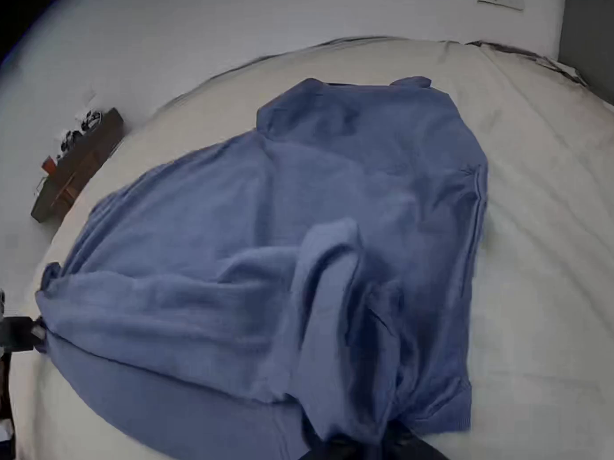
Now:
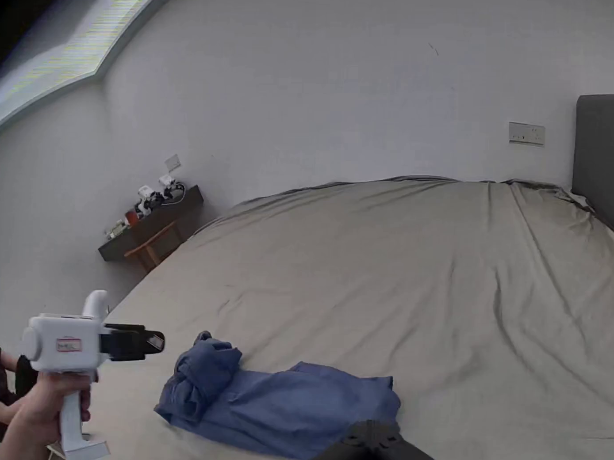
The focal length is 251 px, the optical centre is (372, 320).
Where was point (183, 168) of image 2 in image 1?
[98, 96]
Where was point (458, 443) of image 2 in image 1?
[298, 378]
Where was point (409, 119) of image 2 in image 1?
out of view
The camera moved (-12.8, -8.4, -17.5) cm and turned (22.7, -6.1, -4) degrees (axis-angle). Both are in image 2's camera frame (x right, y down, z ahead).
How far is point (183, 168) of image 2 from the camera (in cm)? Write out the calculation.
Same point in image 1: (98, 96)
Lens distortion: too large to triangulate
Depth ≈ 123.1 cm
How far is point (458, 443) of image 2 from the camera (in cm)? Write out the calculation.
Same point in image 1: (298, 378)
Lens distortion: too large to triangulate
Depth ≈ 26.8 cm
